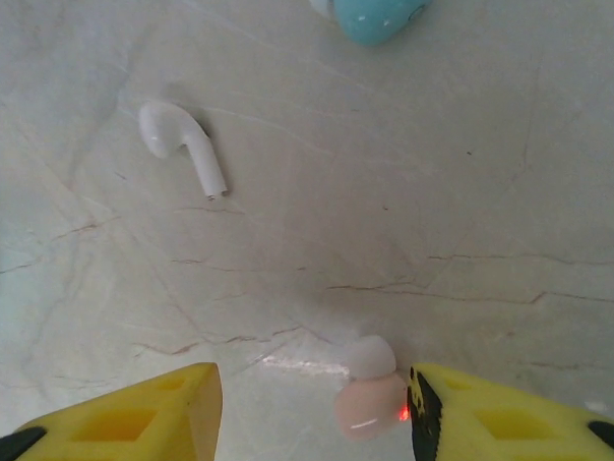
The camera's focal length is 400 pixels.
Camera-wise, the light blue earbud at (373,13) or the white earbud at (182,140), which is closer? Answer: the light blue earbud
Is the spot at pixel (49,21) further away from the camera than the spot at pixel (112,401)? (yes/no) Answer: yes
How far does the camera sit from the spot at pixel (428,323) in cm? Answer: 10.0 cm
